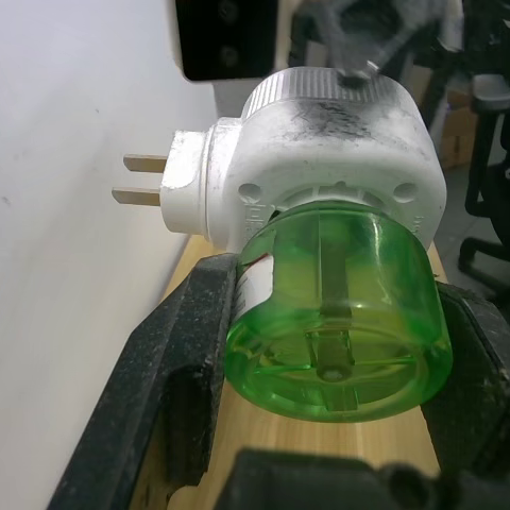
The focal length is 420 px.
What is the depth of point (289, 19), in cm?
14.2
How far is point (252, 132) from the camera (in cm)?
9.6
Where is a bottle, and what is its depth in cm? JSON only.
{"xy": [338, 335], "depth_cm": 7.0}
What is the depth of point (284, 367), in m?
0.077
